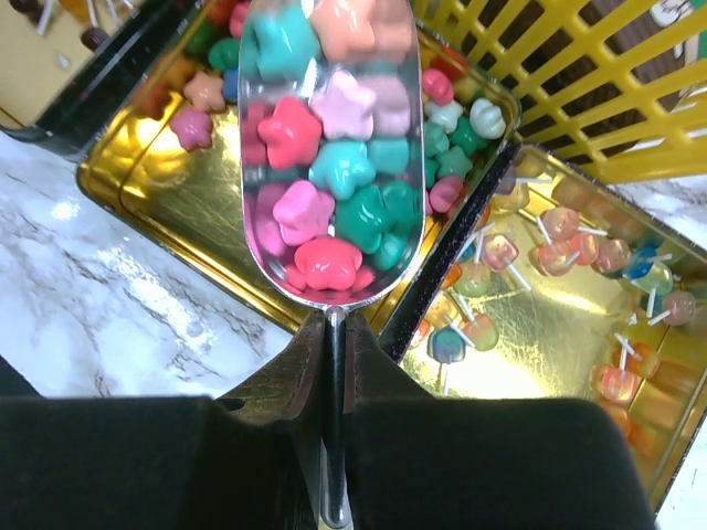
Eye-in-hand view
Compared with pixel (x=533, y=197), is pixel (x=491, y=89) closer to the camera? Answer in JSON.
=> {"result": true}
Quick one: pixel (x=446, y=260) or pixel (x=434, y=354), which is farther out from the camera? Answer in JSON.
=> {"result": "pixel (x=434, y=354)"}
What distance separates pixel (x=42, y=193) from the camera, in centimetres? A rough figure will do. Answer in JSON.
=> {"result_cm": 25}
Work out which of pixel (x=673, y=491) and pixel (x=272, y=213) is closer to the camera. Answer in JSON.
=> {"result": "pixel (x=272, y=213)"}
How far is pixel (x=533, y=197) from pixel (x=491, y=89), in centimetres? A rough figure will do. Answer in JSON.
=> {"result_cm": 8}
